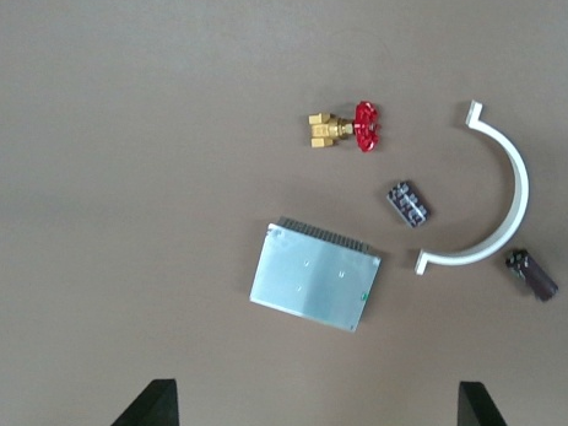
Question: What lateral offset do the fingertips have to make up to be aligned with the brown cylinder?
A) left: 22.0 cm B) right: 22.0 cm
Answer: B)

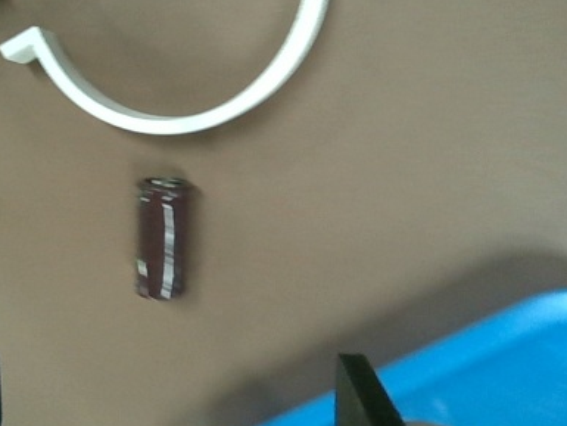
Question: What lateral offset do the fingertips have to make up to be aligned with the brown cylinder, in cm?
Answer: left: 1.0 cm

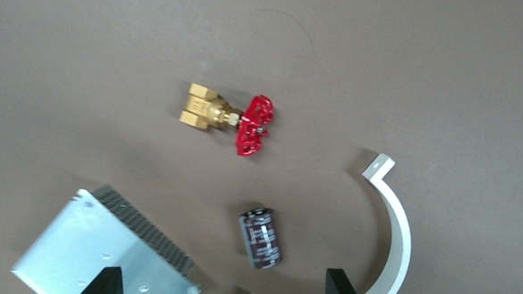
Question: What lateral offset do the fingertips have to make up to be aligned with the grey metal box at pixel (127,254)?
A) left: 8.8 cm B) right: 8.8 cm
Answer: A)

